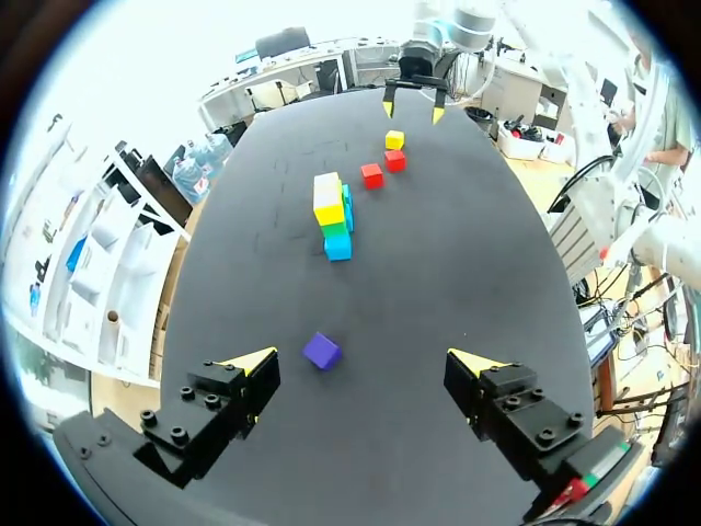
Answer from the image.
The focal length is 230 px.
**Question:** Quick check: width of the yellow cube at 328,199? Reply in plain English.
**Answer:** It's about 34 millimeters across.

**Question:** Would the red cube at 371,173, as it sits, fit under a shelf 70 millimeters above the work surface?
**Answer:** Yes

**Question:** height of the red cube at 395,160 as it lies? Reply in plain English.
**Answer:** Its top is 30 millimeters up.

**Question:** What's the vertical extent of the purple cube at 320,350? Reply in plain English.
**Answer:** Its top is 29 millimeters up.

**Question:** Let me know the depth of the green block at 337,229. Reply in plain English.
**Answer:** The camera is 286 millimeters from the green block at 337,229.

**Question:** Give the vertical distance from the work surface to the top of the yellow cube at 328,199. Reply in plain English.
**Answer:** Its top is 88 millimeters up.

